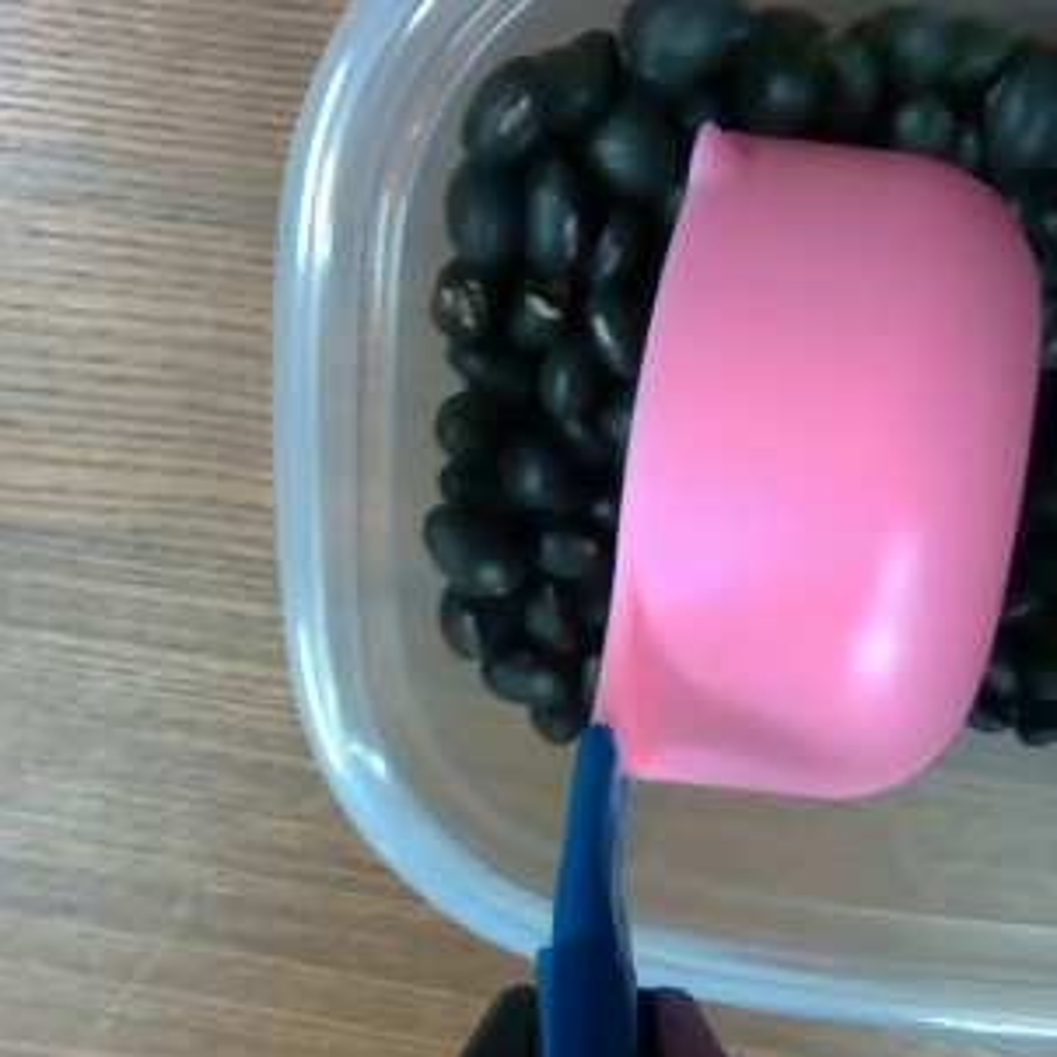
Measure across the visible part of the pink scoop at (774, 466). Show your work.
True span ≈ 4.0 cm
Opposite edges: (630, 446), (1018, 501)
Span in the image = sqrt((1018 - 630)^2 + (501 - 446)^2) = 392 px
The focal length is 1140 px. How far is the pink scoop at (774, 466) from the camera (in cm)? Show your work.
Distance = focal length * true span / span in the image = 1140 * 4.0 / 392 = 11.6 cm
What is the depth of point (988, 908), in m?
0.210
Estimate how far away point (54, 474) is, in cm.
18.7
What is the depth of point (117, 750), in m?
0.208
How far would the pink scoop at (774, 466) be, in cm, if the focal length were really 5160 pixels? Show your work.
Distance = focal length * true span / span in the image = 5160 * 4.0 / 392 = 52.7 cm
